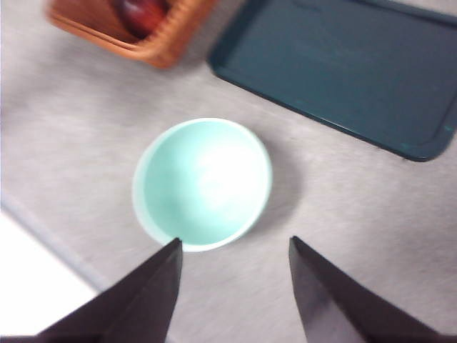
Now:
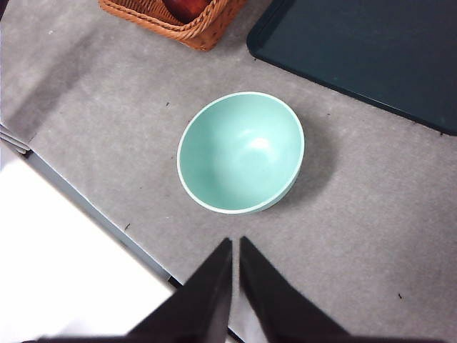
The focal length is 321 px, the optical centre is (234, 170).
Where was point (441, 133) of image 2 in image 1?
[403, 159]
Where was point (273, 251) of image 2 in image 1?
[241, 284]
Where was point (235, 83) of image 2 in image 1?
[197, 103]
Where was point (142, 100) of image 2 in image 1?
[98, 121]
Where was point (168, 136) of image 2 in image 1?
[127, 161]
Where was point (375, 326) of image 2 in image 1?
out of view
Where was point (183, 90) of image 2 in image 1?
[143, 110]
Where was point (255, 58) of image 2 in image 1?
[217, 78]
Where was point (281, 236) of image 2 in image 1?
[249, 269]
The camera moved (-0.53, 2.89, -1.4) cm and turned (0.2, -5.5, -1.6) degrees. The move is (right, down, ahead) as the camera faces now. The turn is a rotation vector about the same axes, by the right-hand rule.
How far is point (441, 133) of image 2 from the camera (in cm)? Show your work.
Same point in image 1: (403, 159)
Lens distortion: small
Corrected for the turn = (403, 159) rotated by (-0.2, 5.5, 1.6) degrees = (445, 165)
Disparity in y = 165 - 133 = 32 px
Pixels from centre = 165 - 170 = -5 px
Depth = (focal length * move down - pixels from centre * move ahead) / disparity = (321 * 2.89 - (-5) * (-1.4)) / 32 = (927.69 - 7) / 32 = 920.69 / 32 = 28.8 cm
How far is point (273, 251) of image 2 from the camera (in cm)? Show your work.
Same point in image 1: (241, 284)
Lens distortion: small
Corrected for the turn = (241, 284) rotated by (-0.2, 5.5, 1.6) degrees = (269, 287)
Disparity in y = 287 - 251 = 36 px
Pixels from centre = 287 - 170 = 117 px
Depth = (focal length * move down - pixels from centre * move ahead) / disparity = (321 * 2.89 - 117 * (-1.4)) / 36 = (927.69 - (-163.8)) / 36 = 1091.49 / 36 = 30.3 cm
